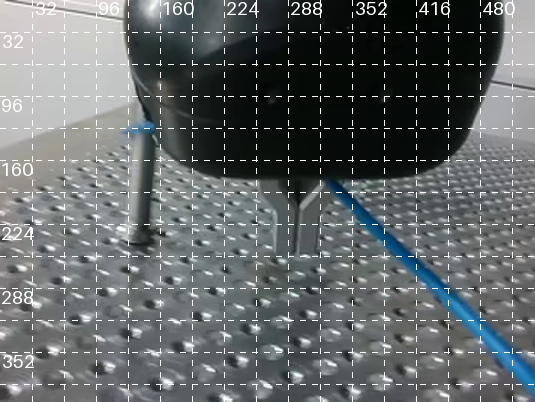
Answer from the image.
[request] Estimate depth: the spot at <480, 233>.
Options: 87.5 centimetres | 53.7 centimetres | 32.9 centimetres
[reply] 32.9 centimetres
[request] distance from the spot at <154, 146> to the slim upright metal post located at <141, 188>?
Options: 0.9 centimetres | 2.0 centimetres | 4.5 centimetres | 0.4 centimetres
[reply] 2.0 centimetres
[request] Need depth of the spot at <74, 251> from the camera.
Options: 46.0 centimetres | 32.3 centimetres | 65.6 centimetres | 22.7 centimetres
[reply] 22.7 centimetres
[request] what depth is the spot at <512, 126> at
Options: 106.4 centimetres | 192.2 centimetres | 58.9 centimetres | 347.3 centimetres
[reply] 106.4 centimetres
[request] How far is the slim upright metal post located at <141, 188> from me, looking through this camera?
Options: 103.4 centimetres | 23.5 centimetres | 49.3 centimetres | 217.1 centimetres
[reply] 23.5 centimetres
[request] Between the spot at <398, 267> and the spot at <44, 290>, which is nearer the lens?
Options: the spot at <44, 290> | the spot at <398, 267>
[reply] the spot at <44, 290>
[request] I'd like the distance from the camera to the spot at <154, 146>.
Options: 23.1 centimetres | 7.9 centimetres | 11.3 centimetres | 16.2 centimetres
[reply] 23.1 centimetres
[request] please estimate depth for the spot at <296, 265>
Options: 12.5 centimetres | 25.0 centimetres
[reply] 25.0 centimetres
